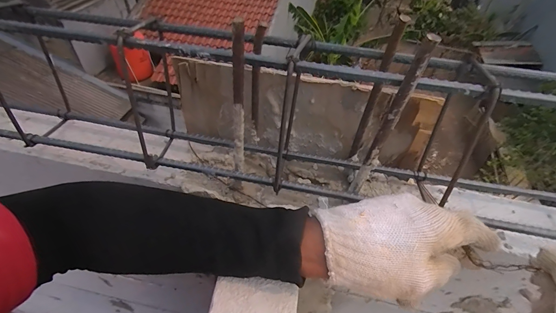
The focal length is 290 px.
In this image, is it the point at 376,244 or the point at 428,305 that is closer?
the point at 376,244

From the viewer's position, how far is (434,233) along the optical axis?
0.222 m

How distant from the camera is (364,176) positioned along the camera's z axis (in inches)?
10.87

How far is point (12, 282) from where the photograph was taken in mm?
212

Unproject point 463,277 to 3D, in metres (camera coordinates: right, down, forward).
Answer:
(0.219, 0.141, 0.345)

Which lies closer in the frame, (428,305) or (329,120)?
(329,120)

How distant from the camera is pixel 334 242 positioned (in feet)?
0.708

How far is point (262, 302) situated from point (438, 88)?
224 mm

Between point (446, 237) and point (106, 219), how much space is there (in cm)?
29.6

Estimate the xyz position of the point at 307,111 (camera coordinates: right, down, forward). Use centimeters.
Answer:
(3.5, -5.4, 33.9)

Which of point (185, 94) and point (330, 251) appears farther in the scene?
point (185, 94)

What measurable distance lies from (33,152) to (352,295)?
18.83 inches

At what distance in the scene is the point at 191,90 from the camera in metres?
0.346

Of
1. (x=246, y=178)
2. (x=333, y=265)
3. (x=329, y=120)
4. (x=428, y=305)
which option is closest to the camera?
(x=333, y=265)

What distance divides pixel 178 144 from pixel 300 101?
0.172m

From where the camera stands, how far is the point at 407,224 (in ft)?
0.742

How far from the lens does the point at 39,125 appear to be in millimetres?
393

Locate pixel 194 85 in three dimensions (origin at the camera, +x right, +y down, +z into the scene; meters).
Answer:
(-0.099, -0.085, 0.340)

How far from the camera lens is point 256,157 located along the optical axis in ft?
1.238

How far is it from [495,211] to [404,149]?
0.117 m

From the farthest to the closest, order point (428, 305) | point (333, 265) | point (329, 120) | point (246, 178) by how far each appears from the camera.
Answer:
point (428, 305) → point (329, 120) → point (246, 178) → point (333, 265)

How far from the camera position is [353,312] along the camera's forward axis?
0.493 m

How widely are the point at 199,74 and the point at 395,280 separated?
281 millimetres
